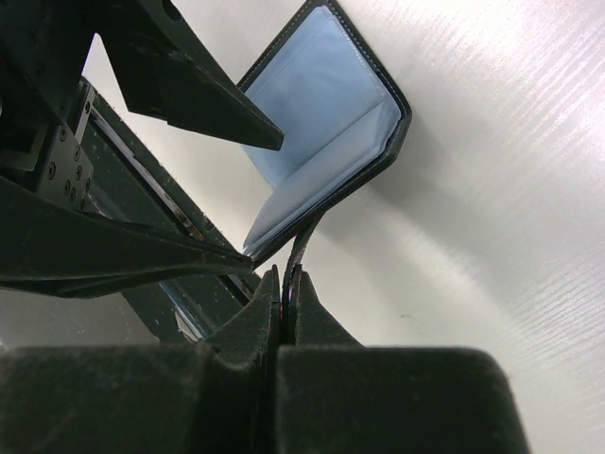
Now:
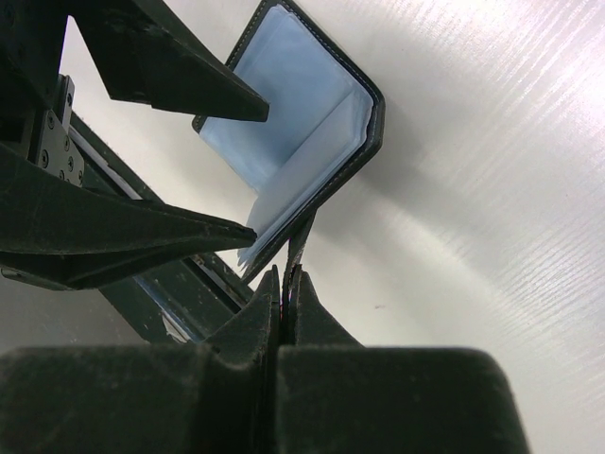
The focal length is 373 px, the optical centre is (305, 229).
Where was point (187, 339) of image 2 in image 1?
[198, 337]
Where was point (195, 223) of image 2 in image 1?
moved
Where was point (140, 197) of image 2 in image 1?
[162, 189]
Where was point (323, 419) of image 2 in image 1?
on the gripper
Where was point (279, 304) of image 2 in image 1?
on the gripper
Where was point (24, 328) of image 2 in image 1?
[32, 316]
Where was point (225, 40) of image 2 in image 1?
[267, 34]
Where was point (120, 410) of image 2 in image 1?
on the gripper
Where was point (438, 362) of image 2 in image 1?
on the gripper
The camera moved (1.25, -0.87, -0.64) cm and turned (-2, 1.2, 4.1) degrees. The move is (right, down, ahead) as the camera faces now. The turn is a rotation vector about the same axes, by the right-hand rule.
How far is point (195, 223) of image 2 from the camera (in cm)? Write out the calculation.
Match in image 1: it moved, so can't triangulate
Estimated depth ≈ 14.3 cm
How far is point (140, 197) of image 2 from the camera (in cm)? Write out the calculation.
Match in image 1: (162, 189)
Lens distortion: small
Without the rotation = (162, 189) rotated by (2, -1.2, -4.1) degrees = (149, 186)
Disparity in y = 186 − 197 = -11 px
Pixels from centre = 186 − 229 = -43 px
Depth = (focal length × move down − pixels from centre × move ahead) / disparity = (373 × (-0.87) − (-43) × (-0.64)) / (-11) = (-324.51 − 27.52) / (-11) = -352.03 / (-11) = 32.0 cm
